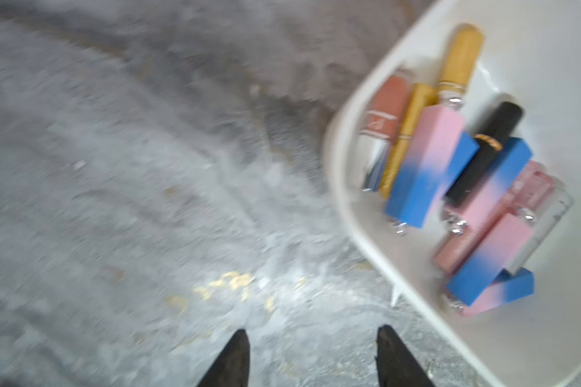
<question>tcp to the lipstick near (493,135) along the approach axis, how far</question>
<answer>Around 12.6 centimeters to go.</answer>
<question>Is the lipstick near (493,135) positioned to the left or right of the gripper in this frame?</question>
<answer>right</answer>
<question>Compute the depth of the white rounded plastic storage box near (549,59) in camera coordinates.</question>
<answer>It's about 17.4 centimeters away.</answer>
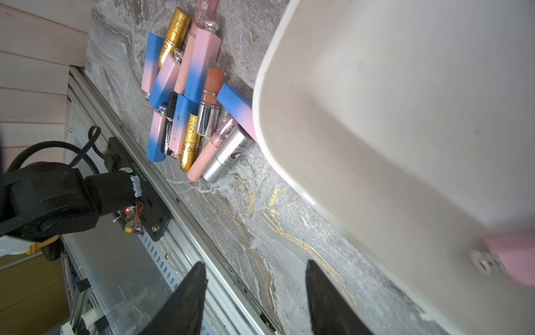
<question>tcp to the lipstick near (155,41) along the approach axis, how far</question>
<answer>Around 22.1 centimeters to go.</answer>
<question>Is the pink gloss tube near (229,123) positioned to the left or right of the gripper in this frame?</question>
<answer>left</answer>
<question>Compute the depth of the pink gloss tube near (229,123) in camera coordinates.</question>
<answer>It's about 20.4 centimeters away.</answer>
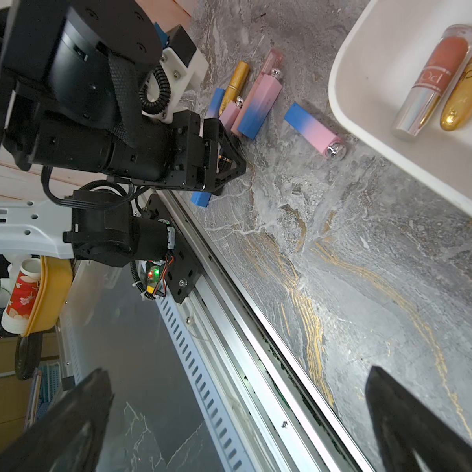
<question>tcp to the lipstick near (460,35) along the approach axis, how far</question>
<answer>Around 17.1 centimeters to go.</answer>
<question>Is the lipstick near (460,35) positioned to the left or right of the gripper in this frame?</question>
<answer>right</answer>
